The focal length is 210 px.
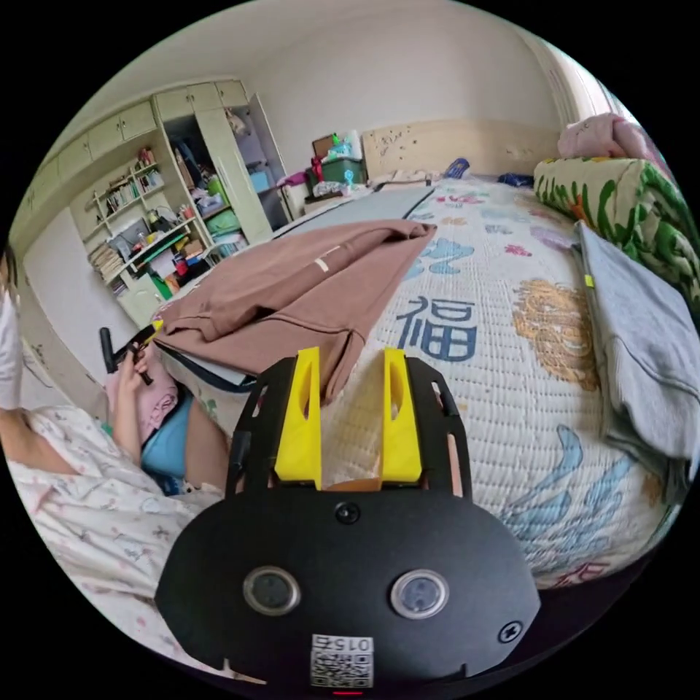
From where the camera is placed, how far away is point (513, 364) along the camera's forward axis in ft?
0.629

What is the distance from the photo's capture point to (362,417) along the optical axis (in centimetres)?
21.4

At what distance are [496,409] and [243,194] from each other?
13.239ft

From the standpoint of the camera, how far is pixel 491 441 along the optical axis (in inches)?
6.24

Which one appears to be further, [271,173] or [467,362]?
[271,173]

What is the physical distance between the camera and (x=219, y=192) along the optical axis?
227.9 cm

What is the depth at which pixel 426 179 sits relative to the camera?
1.688 meters

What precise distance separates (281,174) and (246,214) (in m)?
0.989

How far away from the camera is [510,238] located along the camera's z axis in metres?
0.393

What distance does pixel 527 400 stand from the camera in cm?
16.3

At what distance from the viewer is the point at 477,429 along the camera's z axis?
0.169m

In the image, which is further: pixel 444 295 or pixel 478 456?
pixel 444 295

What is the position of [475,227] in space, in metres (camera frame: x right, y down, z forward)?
(0.376, -0.370, 0.474)

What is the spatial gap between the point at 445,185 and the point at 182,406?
7.727ft

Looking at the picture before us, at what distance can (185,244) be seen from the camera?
2360 millimetres

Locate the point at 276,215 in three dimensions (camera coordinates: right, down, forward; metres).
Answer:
(-1.382, -2.675, 3.351)

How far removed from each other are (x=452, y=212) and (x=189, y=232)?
346.3 centimetres

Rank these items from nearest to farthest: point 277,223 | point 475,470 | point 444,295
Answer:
point 475,470, point 444,295, point 277,223

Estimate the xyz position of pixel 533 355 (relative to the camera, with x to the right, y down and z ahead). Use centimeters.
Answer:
(22.1, 0.2, 18.8)

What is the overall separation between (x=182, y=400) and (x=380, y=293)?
0.906 metres

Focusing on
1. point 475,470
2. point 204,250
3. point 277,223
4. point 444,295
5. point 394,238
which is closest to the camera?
point 475,470

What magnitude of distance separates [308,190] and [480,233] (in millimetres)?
3201

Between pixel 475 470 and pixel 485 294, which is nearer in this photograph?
pixel 475 470
